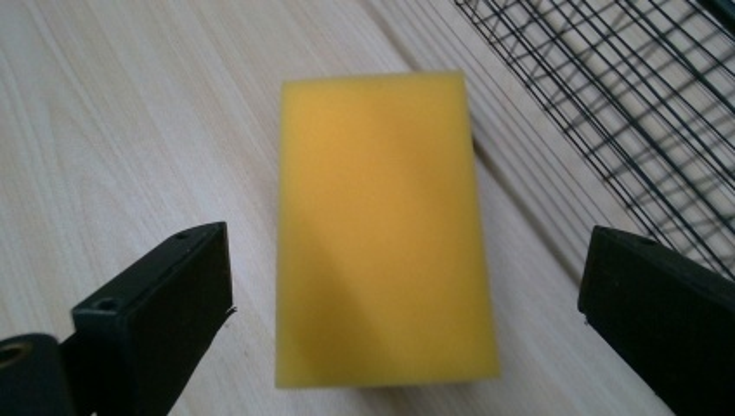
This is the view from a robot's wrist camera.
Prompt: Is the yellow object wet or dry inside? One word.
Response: Unknown

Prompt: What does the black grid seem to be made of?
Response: Thin metal wire

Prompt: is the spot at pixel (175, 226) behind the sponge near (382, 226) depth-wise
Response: yes

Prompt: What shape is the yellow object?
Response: It is rectangular.

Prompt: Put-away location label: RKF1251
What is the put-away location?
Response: RKF1251

